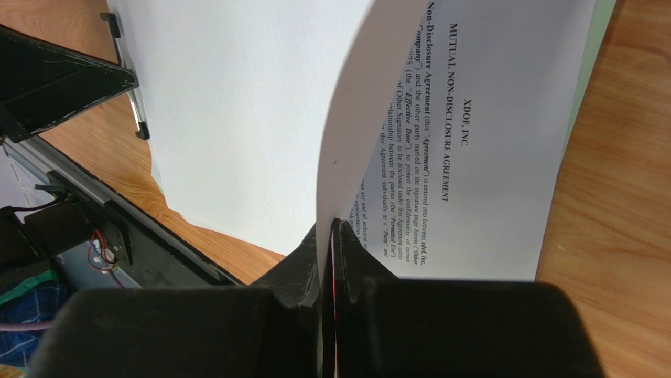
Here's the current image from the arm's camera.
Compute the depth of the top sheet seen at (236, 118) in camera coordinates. The depth is 22.4 cm.
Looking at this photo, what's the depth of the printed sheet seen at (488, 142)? Depth: 14.2 cm.
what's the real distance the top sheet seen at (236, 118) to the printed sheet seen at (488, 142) 15.5 cm or so.
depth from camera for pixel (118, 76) Maybe 24.8 cm.
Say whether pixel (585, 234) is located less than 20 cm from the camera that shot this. Yes
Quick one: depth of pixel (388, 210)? Roughly 18.3 cm.
